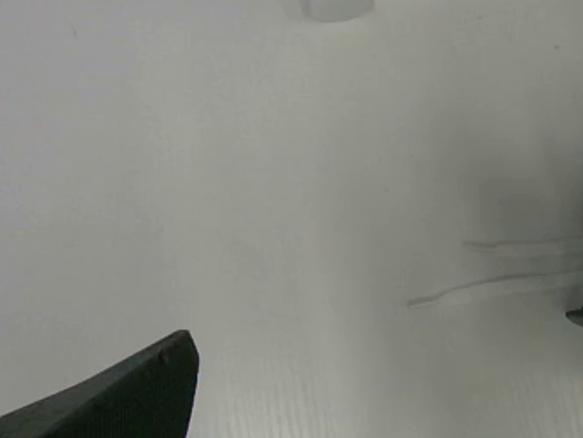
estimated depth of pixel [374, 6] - 43 cm.
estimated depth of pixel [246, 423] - 38 cm.
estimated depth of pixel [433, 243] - 39 cm.
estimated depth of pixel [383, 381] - 37 cm.
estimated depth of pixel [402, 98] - 42 cm.
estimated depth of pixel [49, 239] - 42 cm.
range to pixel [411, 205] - 40 cm.
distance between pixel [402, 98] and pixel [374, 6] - 7 cm.
